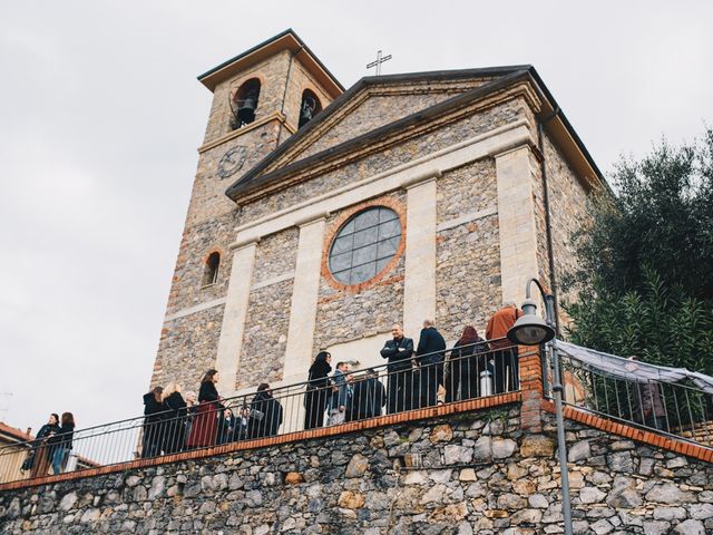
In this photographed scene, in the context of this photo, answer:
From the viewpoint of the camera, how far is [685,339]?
32.8 feet

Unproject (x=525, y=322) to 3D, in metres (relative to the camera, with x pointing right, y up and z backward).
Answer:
(1.58, -0.52, -7.03)

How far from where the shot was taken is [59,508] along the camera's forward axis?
11.6 metres

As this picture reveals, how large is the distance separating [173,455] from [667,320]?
23.5ft

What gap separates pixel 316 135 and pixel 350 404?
9048mm

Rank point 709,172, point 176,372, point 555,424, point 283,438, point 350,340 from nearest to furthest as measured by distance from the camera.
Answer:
point 555,424, point 283,438, point 709,172, point 350,340, point 176,372

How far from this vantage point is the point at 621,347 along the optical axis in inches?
407

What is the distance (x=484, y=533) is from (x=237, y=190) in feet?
38.9

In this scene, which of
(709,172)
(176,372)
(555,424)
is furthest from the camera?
(176,372)

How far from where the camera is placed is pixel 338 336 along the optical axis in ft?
45.6

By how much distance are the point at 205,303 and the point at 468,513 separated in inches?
413

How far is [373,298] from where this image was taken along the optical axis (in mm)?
13797

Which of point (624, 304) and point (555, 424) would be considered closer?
point (555, 424)

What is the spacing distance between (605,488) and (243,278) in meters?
10.6

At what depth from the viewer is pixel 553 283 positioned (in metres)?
12.5

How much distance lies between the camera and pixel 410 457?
8500 millimetres

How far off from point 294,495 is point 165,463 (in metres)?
2.45

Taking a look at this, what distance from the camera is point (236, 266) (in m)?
16.7

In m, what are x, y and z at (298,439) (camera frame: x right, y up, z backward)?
(-0.74, -2.17, -9.43)

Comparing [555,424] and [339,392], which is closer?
[555,424]

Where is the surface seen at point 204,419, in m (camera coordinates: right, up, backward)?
(-2.18, -2.18, -10.72)

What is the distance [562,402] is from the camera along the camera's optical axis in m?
7.28

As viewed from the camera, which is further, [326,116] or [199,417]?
[326,116]
